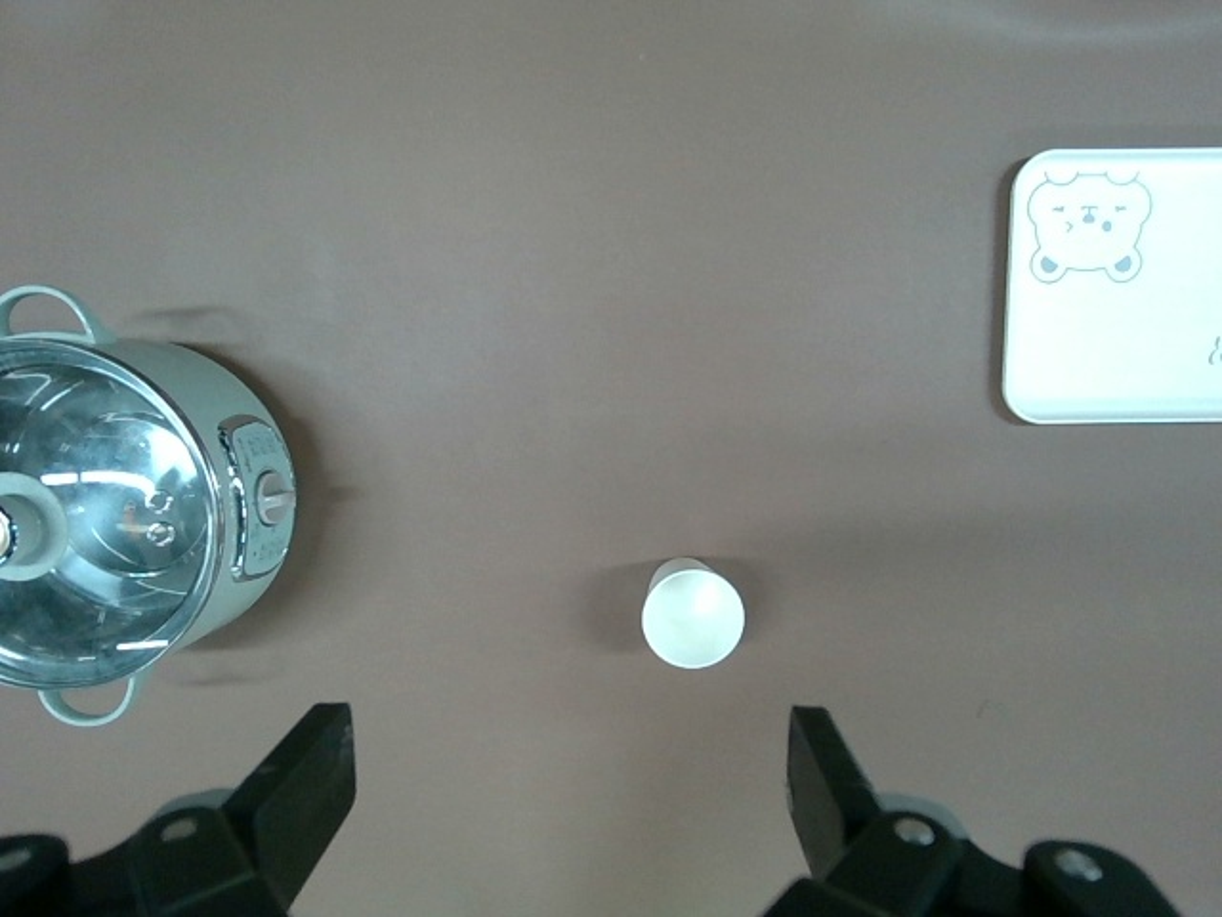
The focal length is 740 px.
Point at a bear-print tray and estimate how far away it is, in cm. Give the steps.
Position in the image: (1114, 285)
Opposite edges: (1112, 149), (1112, 421)
Apparent size = 421 - 149 = 272 px
Physical size: about 22.1 cm
Distance from the camera = focal length * physical size / apparent size = 740 * 22.1 / 272 = 60.1 cm
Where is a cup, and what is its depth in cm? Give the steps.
Position in the image: (694, 616)
Opposite edges: (648, 594), (739, 639)
Apparent size = sqrt((739 - 648)^2 + (639 - 594)^2) = 102 px
Physical size: about 7.5 cm
Distance from the camera = focal length * physical size / apparent size = 740 * 7.5 / 102 = 54.4 cm
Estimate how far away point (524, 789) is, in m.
0.66
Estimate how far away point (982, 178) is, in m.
0.60
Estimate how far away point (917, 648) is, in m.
0.65
